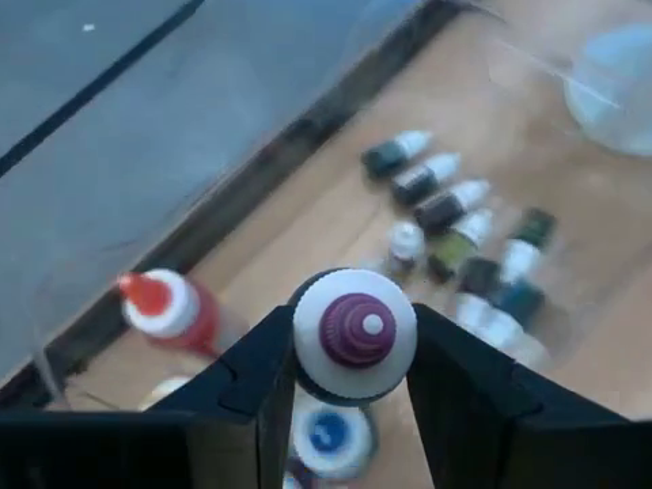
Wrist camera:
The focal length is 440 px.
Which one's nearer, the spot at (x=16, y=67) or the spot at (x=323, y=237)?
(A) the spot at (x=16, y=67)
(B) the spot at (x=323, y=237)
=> B
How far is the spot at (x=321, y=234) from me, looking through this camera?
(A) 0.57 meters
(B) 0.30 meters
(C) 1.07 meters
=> B
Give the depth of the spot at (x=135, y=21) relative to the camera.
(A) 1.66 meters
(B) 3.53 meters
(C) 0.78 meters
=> A
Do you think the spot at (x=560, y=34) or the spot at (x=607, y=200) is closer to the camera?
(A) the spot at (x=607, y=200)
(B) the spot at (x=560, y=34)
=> A
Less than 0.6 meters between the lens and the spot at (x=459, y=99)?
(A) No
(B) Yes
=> B
